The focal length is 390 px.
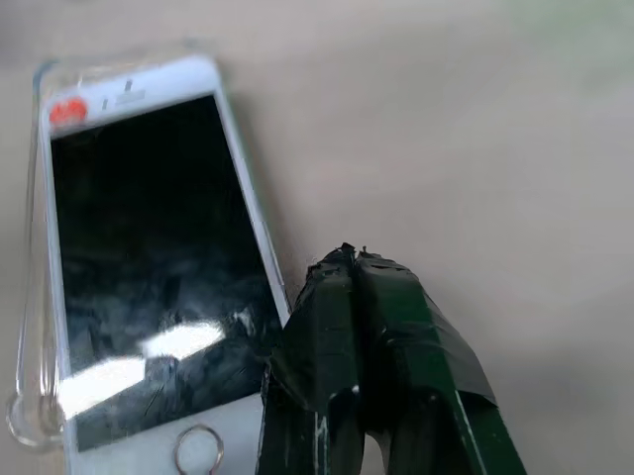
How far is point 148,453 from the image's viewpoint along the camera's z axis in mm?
90

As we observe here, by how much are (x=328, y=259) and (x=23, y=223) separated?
99 millimetres

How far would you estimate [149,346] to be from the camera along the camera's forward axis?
99 millimetres

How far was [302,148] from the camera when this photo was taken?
12.9 centimetres

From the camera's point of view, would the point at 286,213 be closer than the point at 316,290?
No

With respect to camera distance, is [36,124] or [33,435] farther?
[36,124]

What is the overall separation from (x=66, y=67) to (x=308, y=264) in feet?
0.40

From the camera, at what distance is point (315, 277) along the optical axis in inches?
3.18

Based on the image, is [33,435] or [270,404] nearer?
[270,404]

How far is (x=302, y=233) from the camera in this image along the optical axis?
11.6cm

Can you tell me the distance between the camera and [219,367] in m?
0.10

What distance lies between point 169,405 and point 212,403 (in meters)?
0.01

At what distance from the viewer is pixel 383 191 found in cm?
12.2

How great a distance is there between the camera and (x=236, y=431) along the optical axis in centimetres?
9.1

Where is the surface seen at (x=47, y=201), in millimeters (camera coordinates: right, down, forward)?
(-83, -11, 121)

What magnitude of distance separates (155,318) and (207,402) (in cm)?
2.6

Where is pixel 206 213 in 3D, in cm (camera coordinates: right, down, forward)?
(-3.1, -0.7, 11.4)

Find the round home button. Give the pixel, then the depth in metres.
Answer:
(197, 447), 0.090 metres
